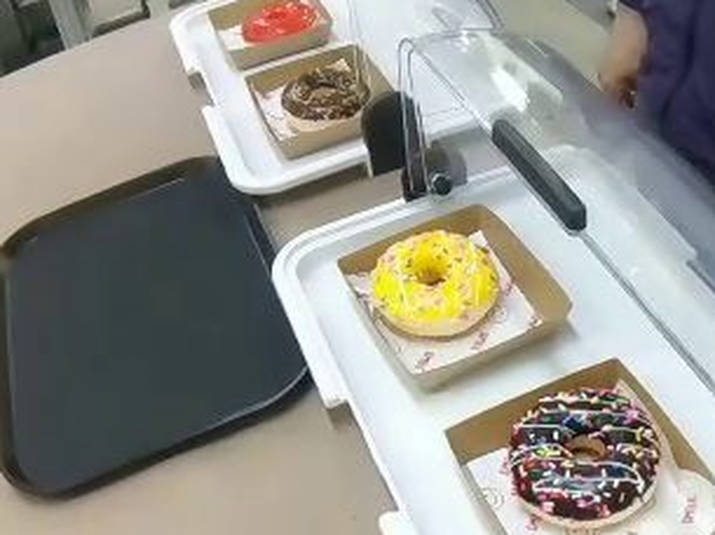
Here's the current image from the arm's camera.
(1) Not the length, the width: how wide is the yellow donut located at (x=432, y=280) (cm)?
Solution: 9.4 cm
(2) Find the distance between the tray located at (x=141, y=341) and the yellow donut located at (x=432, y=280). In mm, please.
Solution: 257 mm
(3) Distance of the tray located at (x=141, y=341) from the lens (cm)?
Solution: 68.6 cm
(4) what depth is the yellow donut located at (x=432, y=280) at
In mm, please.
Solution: 642 mm
